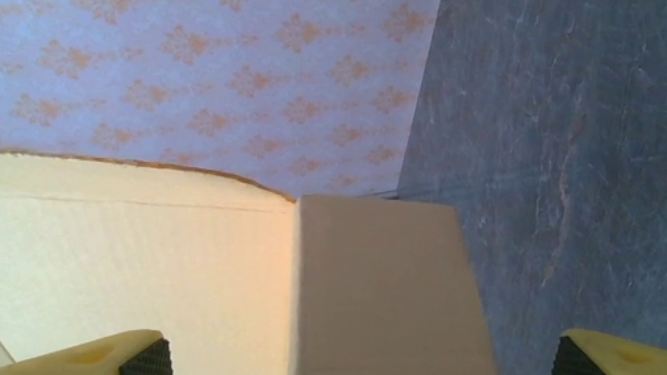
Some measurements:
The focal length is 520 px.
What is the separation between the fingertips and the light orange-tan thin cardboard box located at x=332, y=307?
1.4cm
